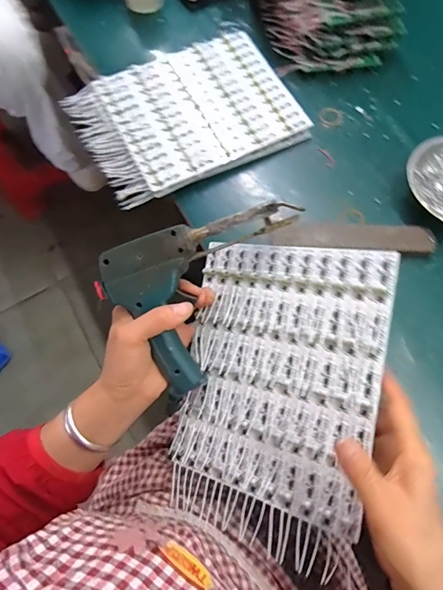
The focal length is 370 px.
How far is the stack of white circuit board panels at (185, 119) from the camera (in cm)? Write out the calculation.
Opposite edges: (87, 152), (279, 78)
True span ≈ 28.3 cm
Span in pixels = sqrt((279 - 87)^2 + (152 - 78)^2) = 206 px
Depth = focal length * true span / span in pixels = 370 * 28.3 / 206 = 50.8 cm
